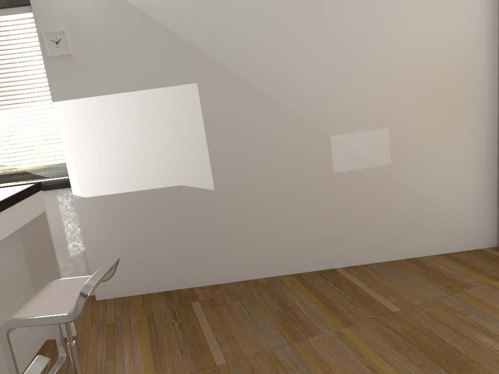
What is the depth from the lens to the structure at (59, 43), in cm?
314.5
